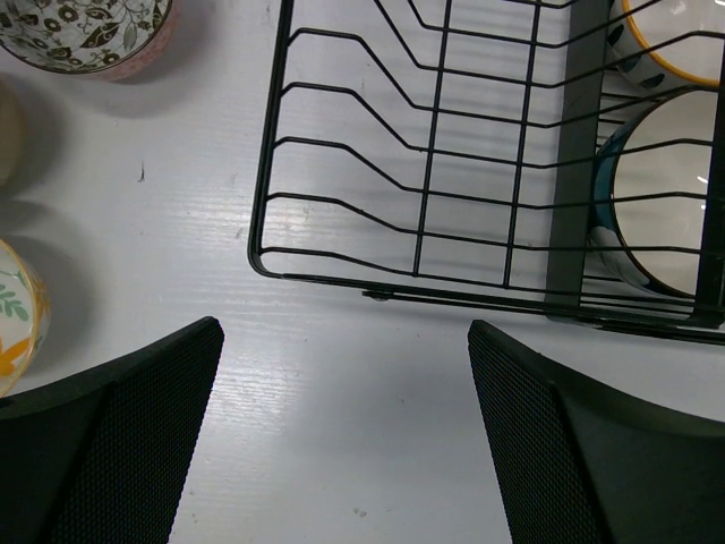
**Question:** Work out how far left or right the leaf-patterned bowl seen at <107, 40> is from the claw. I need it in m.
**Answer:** left: 0.171

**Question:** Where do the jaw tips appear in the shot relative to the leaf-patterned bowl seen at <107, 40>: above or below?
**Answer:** below

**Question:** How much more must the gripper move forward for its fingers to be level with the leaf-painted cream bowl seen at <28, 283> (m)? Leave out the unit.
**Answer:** 0.074

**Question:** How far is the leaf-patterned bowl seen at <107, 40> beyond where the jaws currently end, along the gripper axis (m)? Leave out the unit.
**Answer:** 0.231

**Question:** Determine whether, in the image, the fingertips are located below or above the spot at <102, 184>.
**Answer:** below

